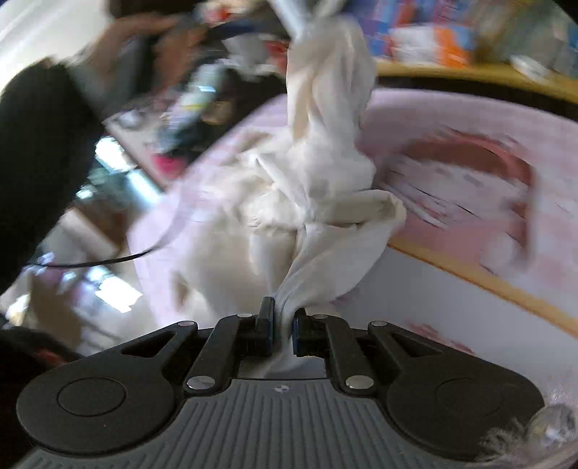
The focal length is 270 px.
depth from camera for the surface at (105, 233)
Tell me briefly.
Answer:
I'd estimate 2.924 m.
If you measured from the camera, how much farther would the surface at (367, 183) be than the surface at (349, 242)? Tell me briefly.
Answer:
0.042 m, approximately.
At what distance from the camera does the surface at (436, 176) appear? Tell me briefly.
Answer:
About 0.255 m.
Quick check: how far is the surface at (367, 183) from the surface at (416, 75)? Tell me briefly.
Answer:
The distance is about 0.404 m.
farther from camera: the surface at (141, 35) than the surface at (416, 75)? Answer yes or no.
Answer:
no
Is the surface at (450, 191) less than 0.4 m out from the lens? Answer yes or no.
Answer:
yes
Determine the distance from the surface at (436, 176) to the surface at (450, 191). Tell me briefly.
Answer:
approx 0.029 m
